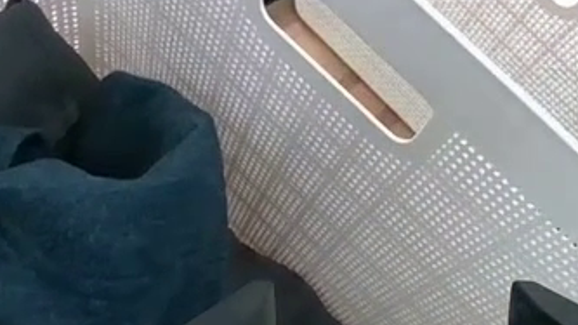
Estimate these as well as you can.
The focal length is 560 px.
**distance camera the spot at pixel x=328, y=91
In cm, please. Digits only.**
22.6

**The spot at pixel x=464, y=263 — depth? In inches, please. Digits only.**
8.8

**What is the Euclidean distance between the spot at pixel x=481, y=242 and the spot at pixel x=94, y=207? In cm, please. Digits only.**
14.0

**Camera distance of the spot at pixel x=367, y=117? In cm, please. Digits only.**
22.0

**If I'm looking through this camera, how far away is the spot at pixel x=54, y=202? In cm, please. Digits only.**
18.0

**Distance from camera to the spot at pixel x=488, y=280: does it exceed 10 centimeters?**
yep

